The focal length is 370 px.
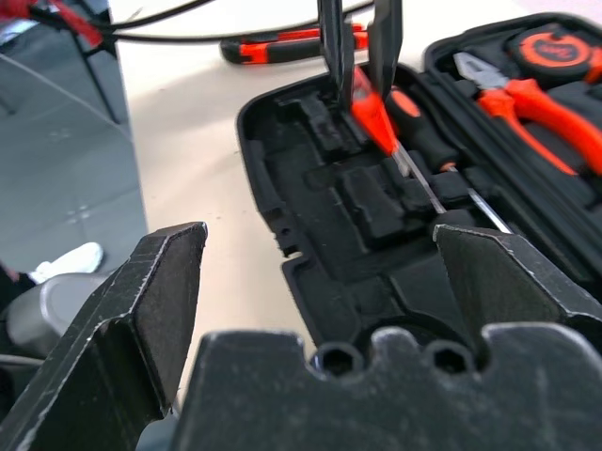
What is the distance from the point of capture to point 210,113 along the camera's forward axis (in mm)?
313

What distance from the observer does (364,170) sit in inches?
8.98

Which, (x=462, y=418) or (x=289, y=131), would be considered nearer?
(x=462, y=418)

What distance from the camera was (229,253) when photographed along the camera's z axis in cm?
23.2

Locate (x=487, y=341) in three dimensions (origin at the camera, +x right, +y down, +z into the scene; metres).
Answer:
(0.026, 0.017, 0.052)

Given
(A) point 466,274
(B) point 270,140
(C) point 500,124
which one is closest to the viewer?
(A) point 466,274

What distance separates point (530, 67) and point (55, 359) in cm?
32.0

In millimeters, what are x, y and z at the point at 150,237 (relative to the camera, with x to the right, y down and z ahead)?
(-31, 3, 77)

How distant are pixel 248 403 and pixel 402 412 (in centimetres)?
1.8

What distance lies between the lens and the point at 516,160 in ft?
0.714

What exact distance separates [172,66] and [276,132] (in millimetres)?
158

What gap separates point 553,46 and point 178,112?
0.969 feet

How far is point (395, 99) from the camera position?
0.852 ft

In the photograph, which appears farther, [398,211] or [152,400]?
[398,211]

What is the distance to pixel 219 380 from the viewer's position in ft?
0.152

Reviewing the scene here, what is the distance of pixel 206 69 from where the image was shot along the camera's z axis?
35.2 cm

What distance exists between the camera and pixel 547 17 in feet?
0.968

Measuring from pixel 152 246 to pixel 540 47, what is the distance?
319 mm

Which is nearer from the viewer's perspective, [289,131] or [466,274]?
[466,274]

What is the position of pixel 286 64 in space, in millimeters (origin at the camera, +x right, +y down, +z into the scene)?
(-11, -146, 344)

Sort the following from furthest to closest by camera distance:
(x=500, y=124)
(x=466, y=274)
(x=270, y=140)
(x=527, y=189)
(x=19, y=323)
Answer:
(x=19, y=323) → (x=270, y=140) → (x=500, y=124) → (x=527, y=189) → (x=466, y=274)

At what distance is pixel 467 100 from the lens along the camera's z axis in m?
0.250

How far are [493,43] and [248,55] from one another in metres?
0.203
